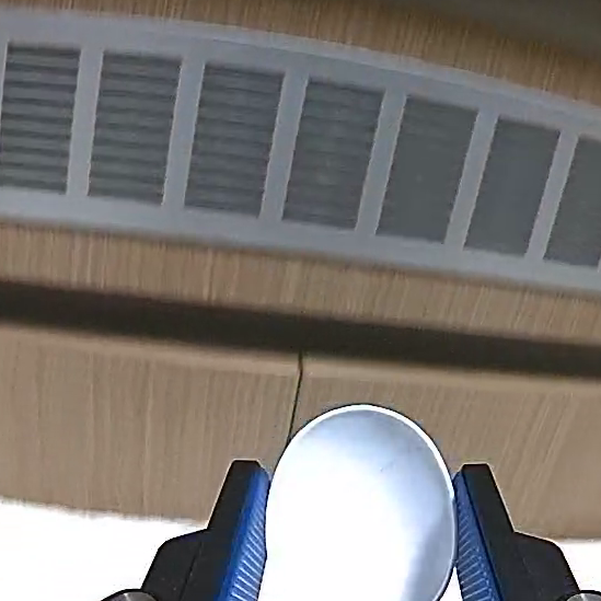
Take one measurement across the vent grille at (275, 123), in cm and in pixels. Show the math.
Actual size: about 8.1 cm
Edge pixels: (260, 248), (286, 37)
Size in the image = sqrt((286 - 260)^2 + (248 - 37)^2) = 213 px
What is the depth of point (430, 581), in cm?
12.9
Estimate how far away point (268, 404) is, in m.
0.29
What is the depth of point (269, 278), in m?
0.27
